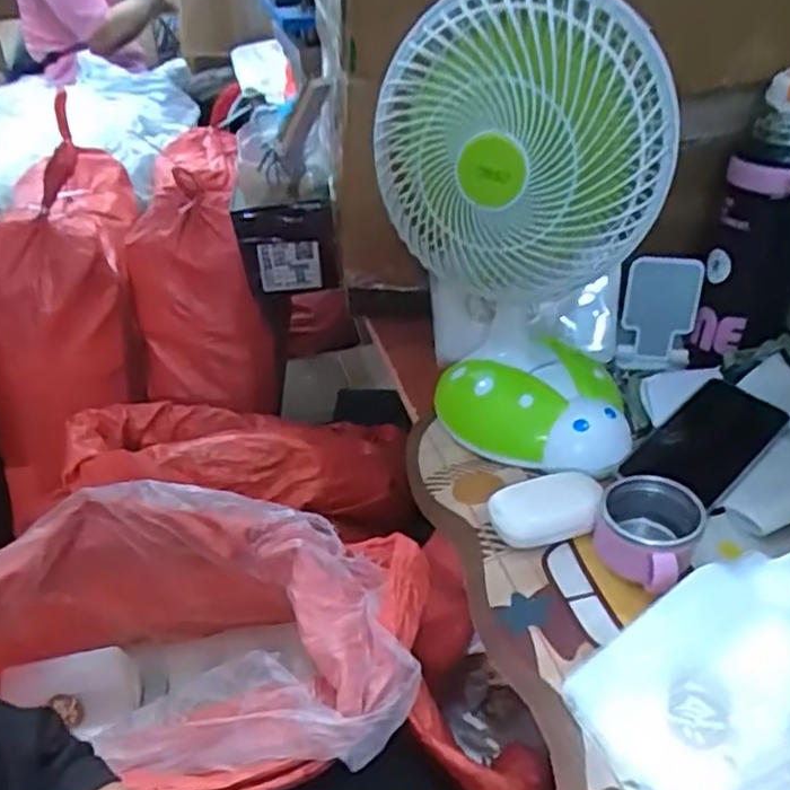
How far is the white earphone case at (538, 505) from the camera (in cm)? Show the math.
Edges: (491, 525), (603, 492)
Real size ~ 9.0 cm
Size in the image = sqrt((603 - 491)**2 + (525 - 492)**2) = 117 px
Focal length ~ 730 px
Distance from the camera = focal length * real size / size in the image = 730 * 9.0 / 117 = 56.2 cm
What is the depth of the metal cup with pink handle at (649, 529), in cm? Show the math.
Edges: (667, 478), (629, 582)
Real size ~ 7.8 cm
Size in the image = sqrt((667 - 629)**2 + (582 - 478)**2) = 111 px
Distance from the camera = focal length * real size / size in the image = 730 * 7.8 / 111 = 51.3 cm
